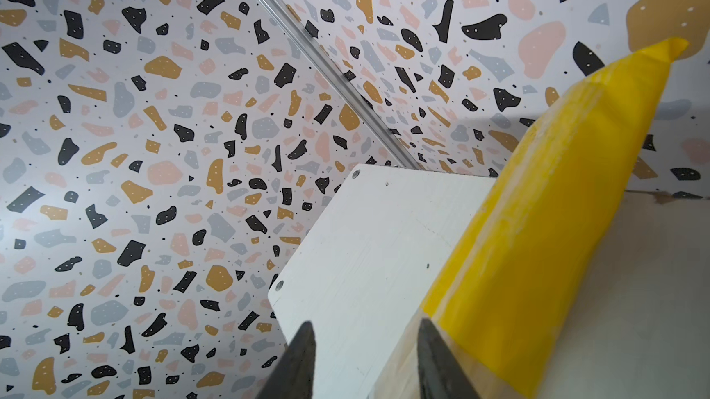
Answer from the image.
Determine if the long yellow-ended spaghetti bag @ (556, 173) is positioned left of the end effector. (yes/no)
No
gripper pushed 10 cm where it points... still short of the long yellow-ended spaghetti bag @ (556, 173)? (yes/no)
No
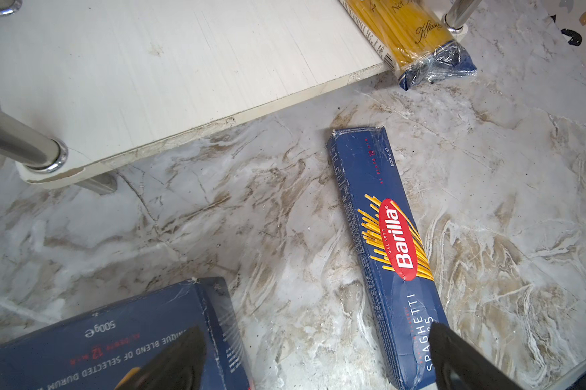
Determine if the wide Barilla box @ (399, 279) is positioned left of the end effector. (yes/no)
No
gripper pushed 6 cm where it points... still short of the wide Barilla box @ (399, 279)? (yes/no)
Yes
